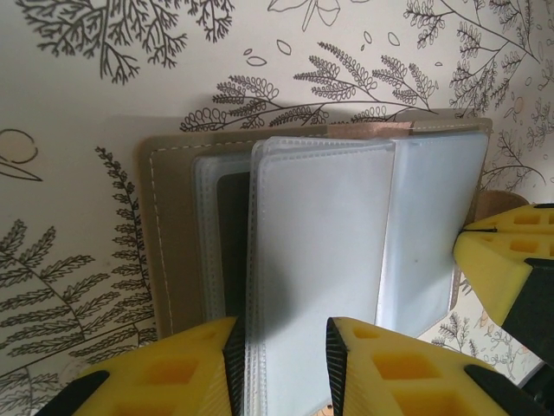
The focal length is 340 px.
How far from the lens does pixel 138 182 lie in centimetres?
8.5

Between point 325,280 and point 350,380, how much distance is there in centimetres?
4.7

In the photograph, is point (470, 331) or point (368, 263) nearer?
point (368, 263)

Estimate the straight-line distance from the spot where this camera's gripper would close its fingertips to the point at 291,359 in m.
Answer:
0.02

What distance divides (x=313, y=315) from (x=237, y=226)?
44mm

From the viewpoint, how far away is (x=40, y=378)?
0.08 metres

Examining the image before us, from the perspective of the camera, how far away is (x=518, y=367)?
0.29 metres

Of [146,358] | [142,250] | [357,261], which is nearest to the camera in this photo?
[146,358]

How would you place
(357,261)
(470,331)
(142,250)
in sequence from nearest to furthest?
1. (142,250)
2. (357,261)
3. (470,331)

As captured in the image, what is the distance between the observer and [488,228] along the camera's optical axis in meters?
0.16

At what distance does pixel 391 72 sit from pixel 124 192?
0.331 feet

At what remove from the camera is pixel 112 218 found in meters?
0.08

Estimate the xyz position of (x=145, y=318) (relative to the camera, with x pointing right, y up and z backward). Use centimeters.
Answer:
(-3.8, -3.1, -9.5)

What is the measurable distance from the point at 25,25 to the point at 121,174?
1.35 inches

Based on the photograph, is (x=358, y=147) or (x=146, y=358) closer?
(x=146, y=358)

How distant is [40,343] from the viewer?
82mm

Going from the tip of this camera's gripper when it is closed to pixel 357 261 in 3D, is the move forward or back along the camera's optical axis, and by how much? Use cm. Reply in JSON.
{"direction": "forward", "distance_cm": 2.7}

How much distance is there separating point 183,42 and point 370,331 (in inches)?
3.27

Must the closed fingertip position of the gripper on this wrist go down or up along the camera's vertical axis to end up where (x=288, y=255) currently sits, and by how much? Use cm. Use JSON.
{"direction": "up", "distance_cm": 2.1}

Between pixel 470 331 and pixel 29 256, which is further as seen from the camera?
pixel 470 331

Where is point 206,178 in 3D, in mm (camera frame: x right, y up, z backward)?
(-18, 7, -84)

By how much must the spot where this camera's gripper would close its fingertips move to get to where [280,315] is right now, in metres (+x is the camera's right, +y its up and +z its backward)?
(-0.002, 0.003, -0.007)

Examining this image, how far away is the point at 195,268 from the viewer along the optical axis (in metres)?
0.09

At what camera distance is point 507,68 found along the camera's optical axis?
0.548 feet

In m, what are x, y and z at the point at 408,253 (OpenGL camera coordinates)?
(0.054, -0.019, -0.142)

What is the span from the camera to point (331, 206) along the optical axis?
10.3 cm

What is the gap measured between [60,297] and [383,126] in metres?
0.12
